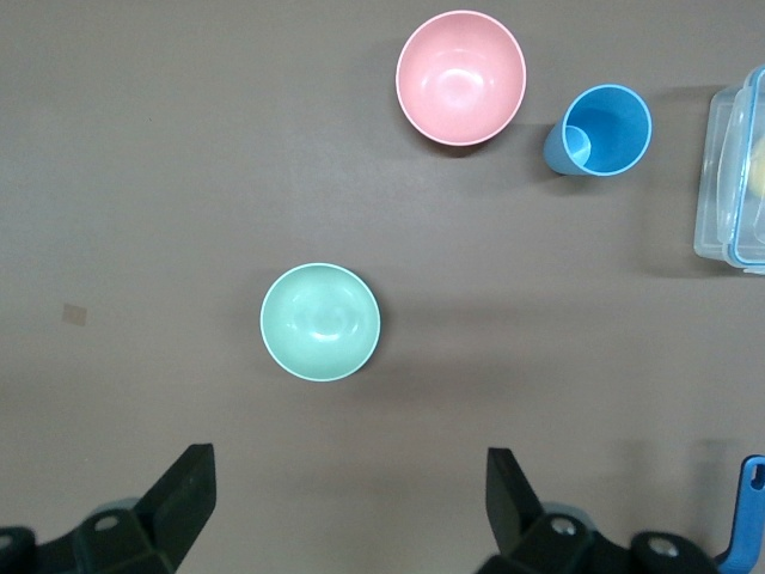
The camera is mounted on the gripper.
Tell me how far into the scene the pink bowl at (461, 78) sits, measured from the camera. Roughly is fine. Around 514 millimetres.
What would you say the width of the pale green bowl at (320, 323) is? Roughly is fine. That'd be about 137 millimetres.
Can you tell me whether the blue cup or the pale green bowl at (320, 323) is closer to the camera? The blue cup, I think.
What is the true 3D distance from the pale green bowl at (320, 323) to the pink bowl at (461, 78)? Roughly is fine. Roughly 326 millimetres in a straight line.
